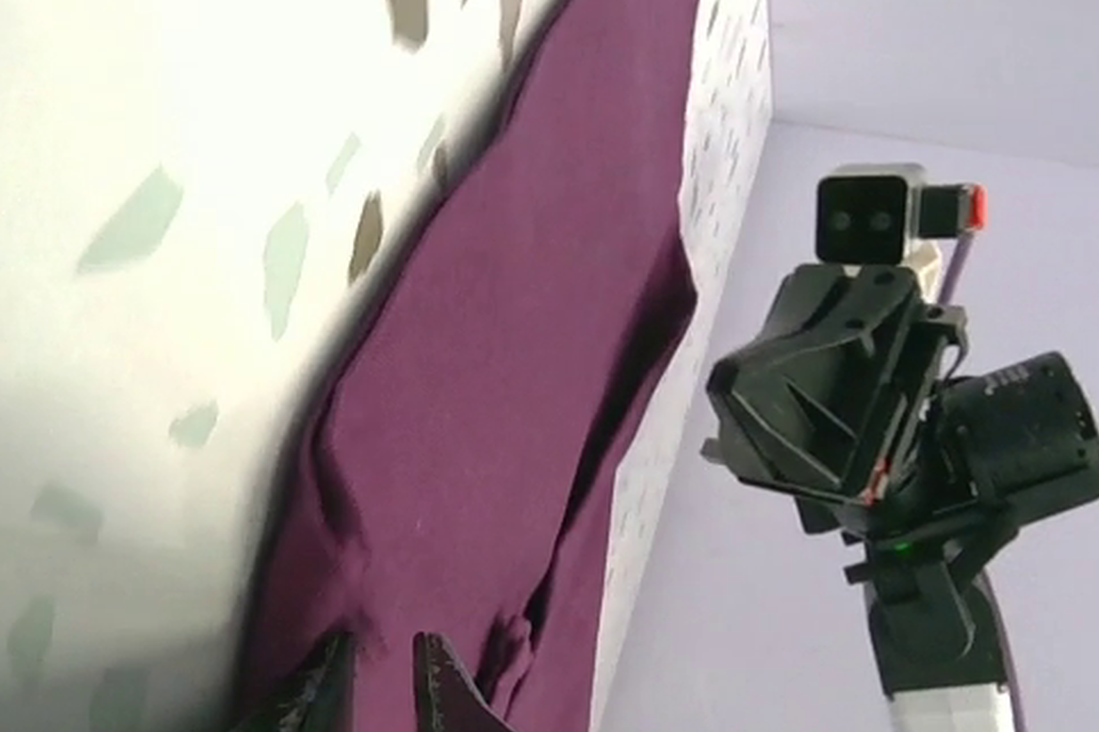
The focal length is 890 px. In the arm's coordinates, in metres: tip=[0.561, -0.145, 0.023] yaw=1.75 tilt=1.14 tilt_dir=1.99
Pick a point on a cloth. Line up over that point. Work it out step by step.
Cloth: at (486, 395)
Spot straight below the gripper: (334, 622)
Gap right in the image ~ 0.063 m
Gap up in the image ~ 0.013 m
Image right, in the arm's axes = (cos(yaw), sin(yaw)) = (cos(1.75), sin(1.75)) = (-0.178, 0.984)
Image up, in the arm's axes = (-sin(yaw), cos(yaw)) = (-0.984, -0.178)
Move = gap right * image right + gap up * image up = 0.063 * (-0.178, 0.984) + 0.013 * (-0.984, -0.178) = (-0.024, 0.060) m
New position = tip + move = (0.561, -0.145) + (-0.024, 0.060) = (0.537, -0.085) m
Distance to move = sqrt((-0.024)**2 + 0.060**2) = 0.065 m
Lined up to begin with (within 0.02 m)? 0.065 >= 0.02, so no
